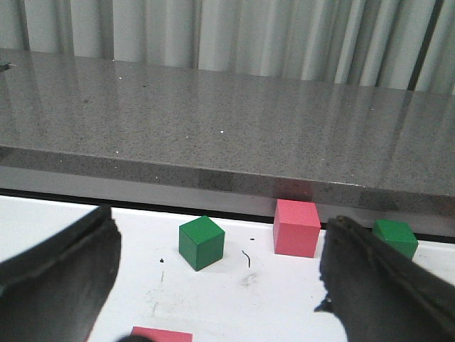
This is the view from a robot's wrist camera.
Is the green cube @ [201, 238] more than 4 in wide, edge to edge?
Answer:
no
How far into the scene is the pink cube @ [296, 224], counting from the camera? I need it in inches.
Answer:
The picture puts the pink cube @ [296, 224] at a depth of 19.9 in.
